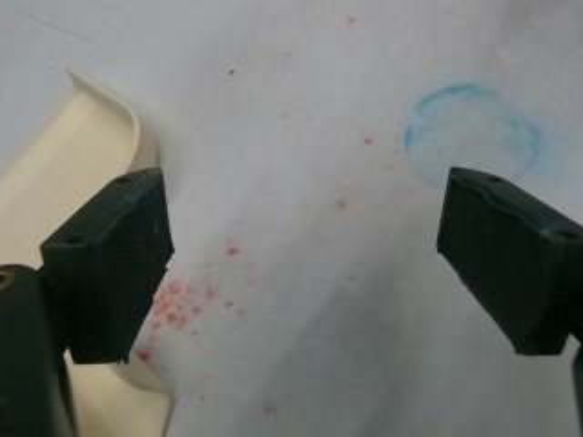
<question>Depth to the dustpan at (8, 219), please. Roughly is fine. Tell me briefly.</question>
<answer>The distance between the lens and the dustpan at (8, 219) is 198 mm.</answer>
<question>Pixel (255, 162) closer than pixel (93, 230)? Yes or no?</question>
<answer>no</answer>
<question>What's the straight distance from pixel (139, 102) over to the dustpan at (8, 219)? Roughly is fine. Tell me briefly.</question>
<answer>The estimated distance from the dustpan at (8, 219) to pixel (139, 102) is 90 mm.</answer>
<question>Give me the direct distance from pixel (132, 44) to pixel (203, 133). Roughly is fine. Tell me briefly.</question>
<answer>From pixel (132, 44) to pixel (203, 133) it is 98 mm.</answer>
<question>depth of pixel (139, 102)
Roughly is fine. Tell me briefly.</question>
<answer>Pixel (139, 102) is at a depth of 211 mm.</answer>
